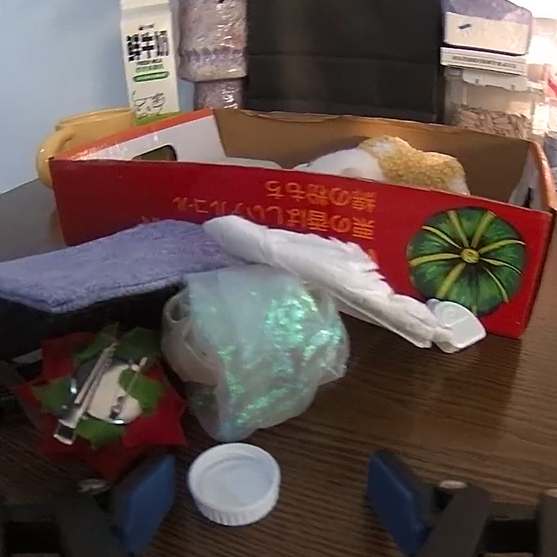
- A person facing the same way as the camera: which side of the red felt flower clip at (x=110, y=396) is the white bottle cap at (x=232, y=482) on for them, left or right?
- Right
- If the red felt flower clip at (x=110, y=396) and the white bottle cap at (x=232, y=482) swapped places, on which side of the red felt flower clip at (x=110, y=396) would the white bottle cap at (x=232, y=482) then be in the image, right or left?
- Left
- Suppose the image is a map with north at the top. Is the red felt flower clip at (x=110, y=396) north of the white bottle cap at (x=232, y=482)?
- Yes
